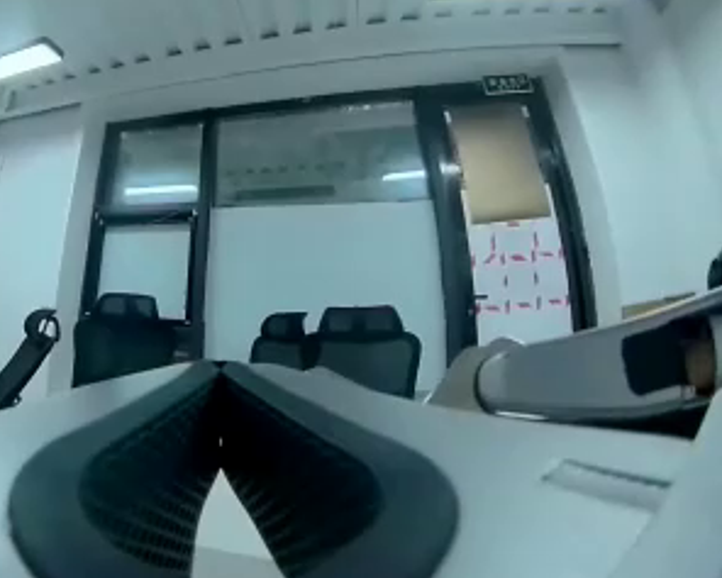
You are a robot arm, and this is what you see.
Quick one: depth of point (303, 242), in feet? -> 7.7 ft
Given point (379, 330) and the small dark sign, return the one closer to the camera. (Use "skip" if it's out of view.) -> point (379, 330)
